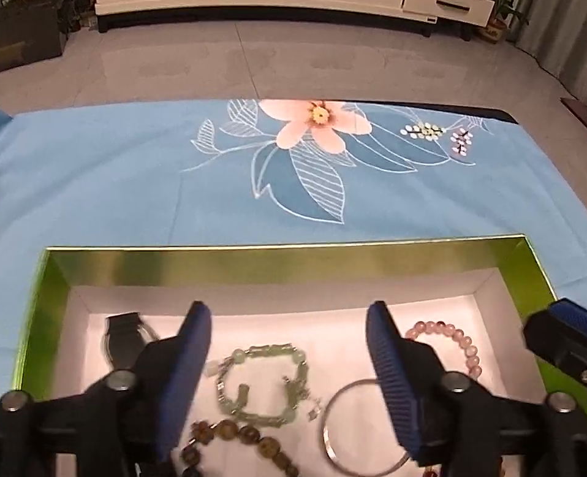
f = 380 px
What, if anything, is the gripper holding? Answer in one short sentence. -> The gripper isn't holding anything.
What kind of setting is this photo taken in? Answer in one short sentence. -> It is an indoor room with a tiled floor and a low cabinet in the background.
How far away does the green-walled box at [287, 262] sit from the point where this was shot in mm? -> ~187 millimeters
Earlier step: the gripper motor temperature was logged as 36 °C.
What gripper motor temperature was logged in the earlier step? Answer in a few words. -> 36 °C
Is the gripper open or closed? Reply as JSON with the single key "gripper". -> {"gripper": "open"}
